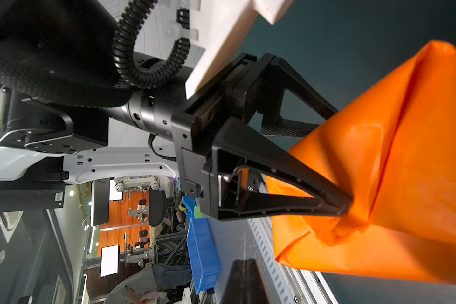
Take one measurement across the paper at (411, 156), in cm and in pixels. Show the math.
Physical size ≈ 9.9 cm
Edges: (403, 280), (418, 51)
Size in pixels = √((418 - 403)² + (280 - 51)²) = 229 px
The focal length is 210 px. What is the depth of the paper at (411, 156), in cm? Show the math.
Distance = focal length · physical size / size in pixels = 210 · 9.9 / 229 = 9.1 cm
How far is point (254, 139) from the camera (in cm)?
11.6
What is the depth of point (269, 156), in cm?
11.3
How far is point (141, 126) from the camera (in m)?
0.164
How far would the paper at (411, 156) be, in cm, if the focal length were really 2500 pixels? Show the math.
Distance = focal length · physical size / size in pixels = 2500 · 9.9 / 229 = 108.1 cm
